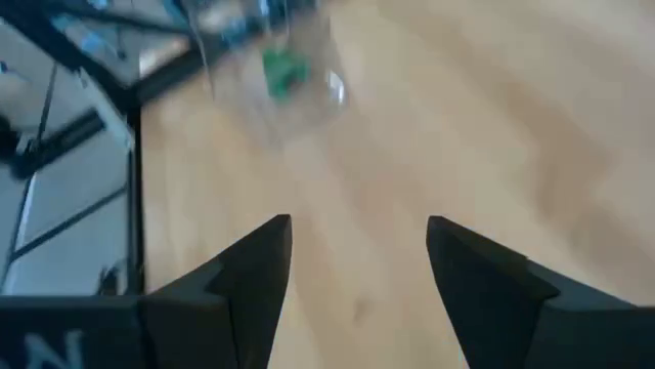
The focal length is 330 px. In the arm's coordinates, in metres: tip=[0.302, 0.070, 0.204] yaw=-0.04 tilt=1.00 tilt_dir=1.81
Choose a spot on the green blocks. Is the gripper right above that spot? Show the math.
Green blocks: pixel (279, 71)
Spot straight below the gripper: (434, 329)
Gap right in the image ≈ -0.167 m
Gap up in the image ≈ 0.373 m
Image right, in the arm's axes = (cos(yaw), sin(yaw)) = (cos(-0.04), sin(-0.04)) = (0.999, -0.040)
Image up, in the arm's axes = (-sin(yaw), cos(yaw)) = (0.040, 0.999)
Move = gap right · image right + gap up · image up = -0.167 · (0.999, -0.040) + 0.373 · (0.040, 0.999) = (-0.152, 0.379) m
Goal = tip + move = (0.302, 0.070) + (-0.152, 0.379) = (0.150, 0.449) m
Length of the move = √((-0.152)² + 0.379²) = 0.408 m
Lined up (within 0.02 m)? 0.408 ≥ 0.02, so no
